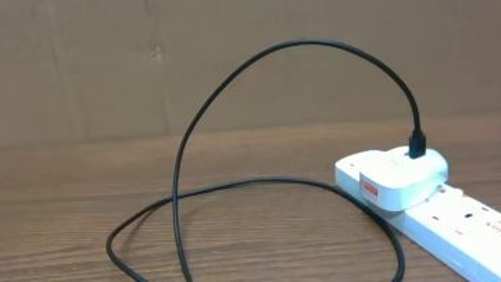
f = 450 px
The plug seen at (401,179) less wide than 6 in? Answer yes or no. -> Yes.
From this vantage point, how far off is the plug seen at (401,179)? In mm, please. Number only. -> 369
